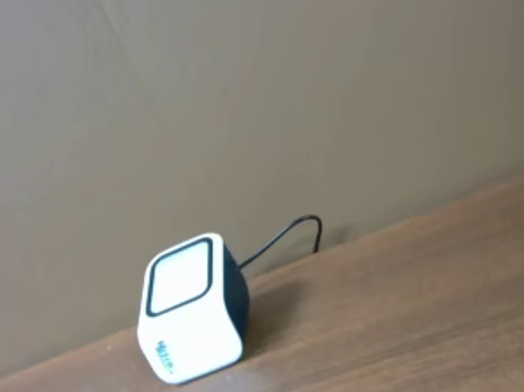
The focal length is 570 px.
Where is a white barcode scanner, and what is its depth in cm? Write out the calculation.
Pixel: (196, 287)
Edge pixels: (137, 331), (247, 287)
Span in the image = sqrt((247 - 137)^2 + (331 - 287)^2) = 118 px
True span: about 10.8 cm
Distance from the camera = focal length * true span / span in the image = 570 * 10.8 / 118 = 52.2 cm
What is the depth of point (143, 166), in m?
0.631
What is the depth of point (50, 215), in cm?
65.6
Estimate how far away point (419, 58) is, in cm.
57.9
